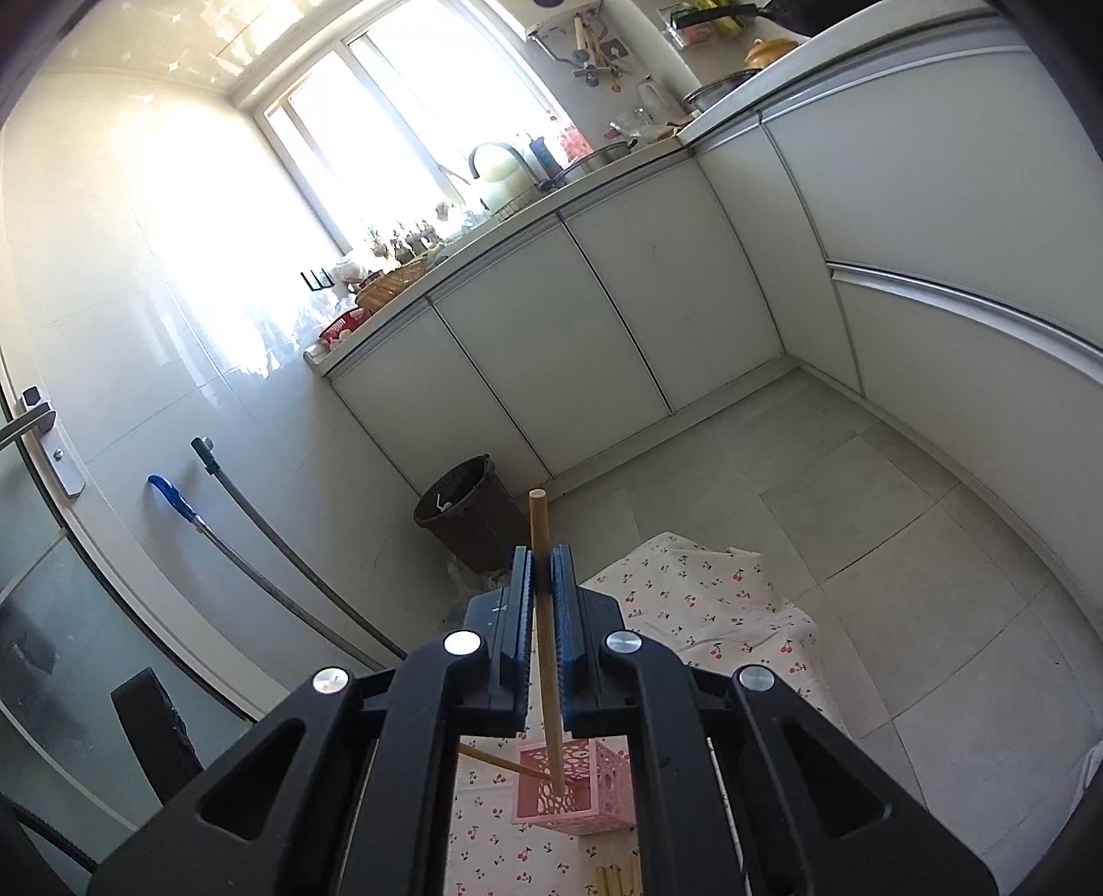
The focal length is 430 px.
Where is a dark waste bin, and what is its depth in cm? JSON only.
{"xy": [465, 508], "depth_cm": 101.3}
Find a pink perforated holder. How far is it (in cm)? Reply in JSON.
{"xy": [595, 803], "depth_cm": 23.1}
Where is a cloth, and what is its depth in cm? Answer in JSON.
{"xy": [714, 608], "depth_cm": 42.5}
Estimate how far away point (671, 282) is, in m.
1.026
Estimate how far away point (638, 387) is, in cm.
116.9
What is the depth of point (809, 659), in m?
0.329
